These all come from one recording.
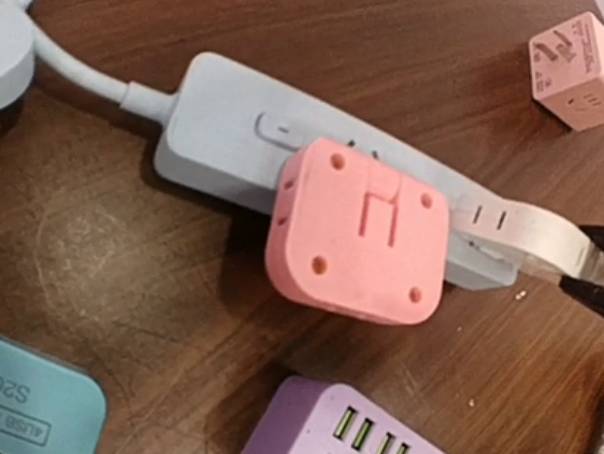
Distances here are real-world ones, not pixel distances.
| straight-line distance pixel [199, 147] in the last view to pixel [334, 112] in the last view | 58 millimetres. |
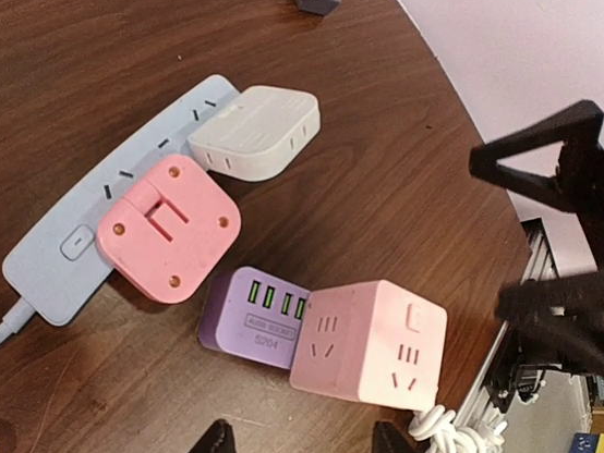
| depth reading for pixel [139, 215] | 158 millimetres. |
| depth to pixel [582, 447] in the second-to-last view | 295 millimetres. |
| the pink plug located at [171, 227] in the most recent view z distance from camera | 167 millimetres. |
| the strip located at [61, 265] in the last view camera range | 147 millimetres. |
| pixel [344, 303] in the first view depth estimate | 157 millimetres. |
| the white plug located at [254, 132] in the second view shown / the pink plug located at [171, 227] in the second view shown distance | 62 millimetres. |
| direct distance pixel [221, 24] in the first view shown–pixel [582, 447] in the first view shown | 357 millimetres. |
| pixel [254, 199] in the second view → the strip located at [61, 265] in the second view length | 133 millimetres. |
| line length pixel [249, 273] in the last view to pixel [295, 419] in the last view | 110 millimetres. |
